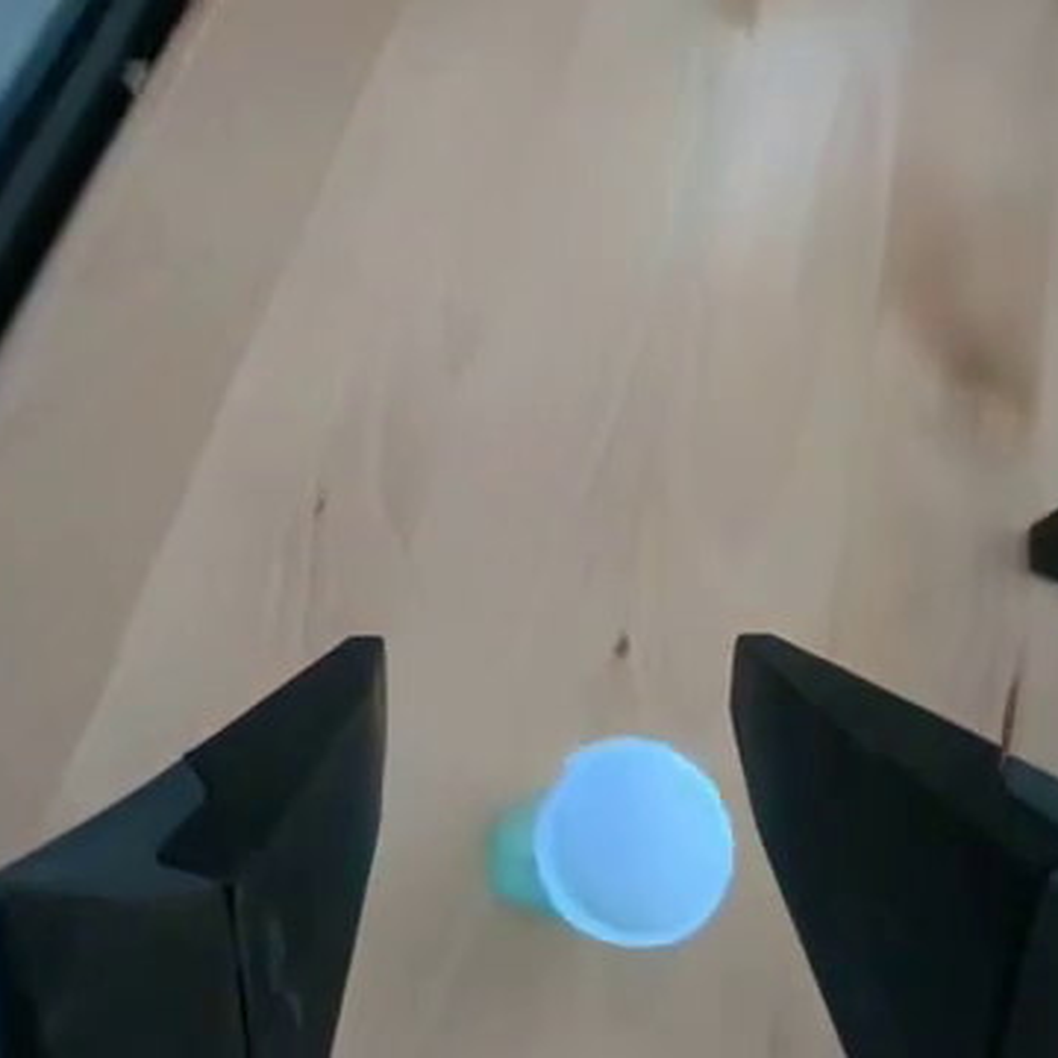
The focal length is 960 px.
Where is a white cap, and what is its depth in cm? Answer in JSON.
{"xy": [633, 839], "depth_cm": 12.7}
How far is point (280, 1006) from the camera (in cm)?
6.8
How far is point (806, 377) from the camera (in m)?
0.232
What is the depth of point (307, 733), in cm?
8.1
